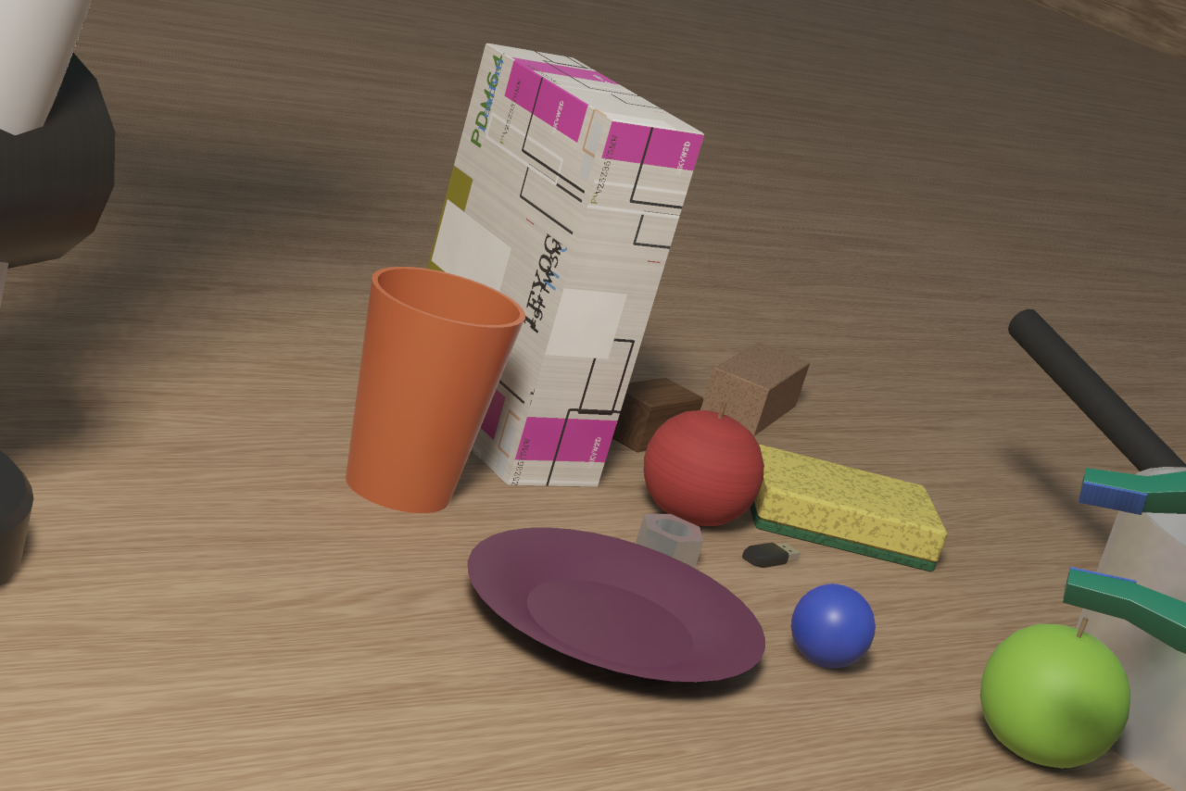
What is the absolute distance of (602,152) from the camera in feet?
3.406

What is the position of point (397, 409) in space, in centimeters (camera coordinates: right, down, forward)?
(-10.1, 0.7, 100.6)

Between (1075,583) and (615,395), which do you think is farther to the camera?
(615,395)

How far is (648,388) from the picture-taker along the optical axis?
1.229 m

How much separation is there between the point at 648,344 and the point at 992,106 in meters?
1.887

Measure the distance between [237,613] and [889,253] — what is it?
118.1cm

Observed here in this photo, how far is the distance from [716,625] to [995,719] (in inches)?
5.67

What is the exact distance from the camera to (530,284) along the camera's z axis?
1.091m

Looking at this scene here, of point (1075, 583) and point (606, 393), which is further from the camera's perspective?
point (606, 393)

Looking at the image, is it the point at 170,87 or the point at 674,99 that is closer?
the point at 170,87

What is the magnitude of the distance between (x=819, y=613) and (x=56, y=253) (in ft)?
1.343

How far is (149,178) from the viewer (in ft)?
4.826

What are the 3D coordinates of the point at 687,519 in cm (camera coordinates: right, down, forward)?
(5.4, 7.0, 110.8)

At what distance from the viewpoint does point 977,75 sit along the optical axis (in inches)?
137.81

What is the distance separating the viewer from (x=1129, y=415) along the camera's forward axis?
3.721ft

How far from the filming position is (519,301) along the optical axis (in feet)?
3.609

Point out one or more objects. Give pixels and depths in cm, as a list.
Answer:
- sponge [848,509]: 114.4 cm
- plate [616,605]: 98.6 cm

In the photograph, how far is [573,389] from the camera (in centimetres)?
109.7
